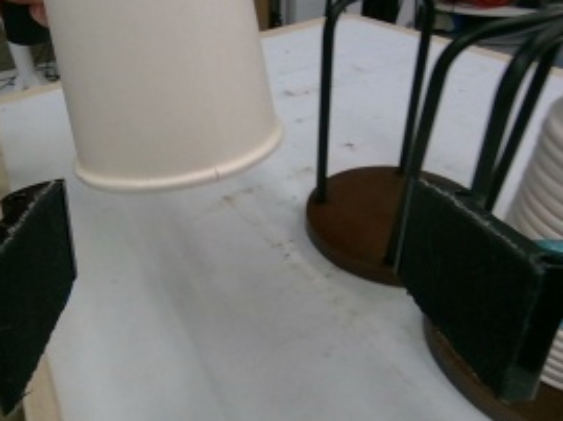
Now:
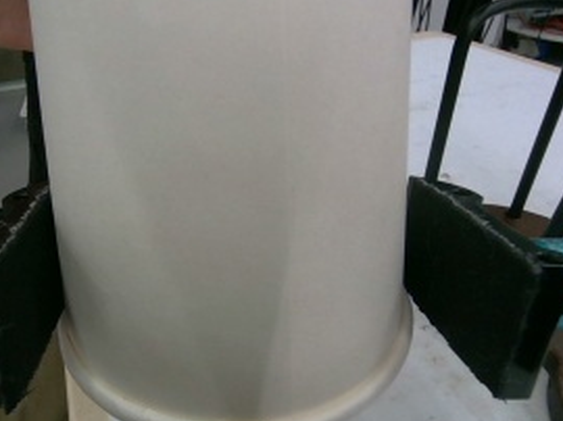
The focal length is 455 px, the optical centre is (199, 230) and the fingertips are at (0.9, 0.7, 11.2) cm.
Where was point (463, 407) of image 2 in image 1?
[358, 335]
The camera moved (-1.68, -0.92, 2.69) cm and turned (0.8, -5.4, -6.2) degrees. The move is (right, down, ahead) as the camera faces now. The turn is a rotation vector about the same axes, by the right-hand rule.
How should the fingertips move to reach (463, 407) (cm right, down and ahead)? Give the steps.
Same point in image 1: (358, 335)
Lens distortion: small
With the camera's turn undone = (358, 335) rotated by (-0.8, 5.4, 6.2) degrees = (395, 365)
Disparity in x = 395 − 463 = -68 px
Pixels from centre = 395 − 199 = 196 px
Depth = (focal length × move right − pixels from centre × move ahead) / disparity = (455 × (-1.68) − 196 × 2.69) / (-68) = (-764.4 − 527.24) / (-68) = -1291.64 / (-68) = 19.0 cm
Right of the camera ≈ 11.2 cm
Down from the camera ≈ 7.5 cm
From the fingertips = (right, down, depth) − fingertips = (11.2, 7.5, 19.0) − (0.9, 0.7, 11.2) = (10.3, 6.8, 7.8) cm
Would closing now pinch that exact spot? no
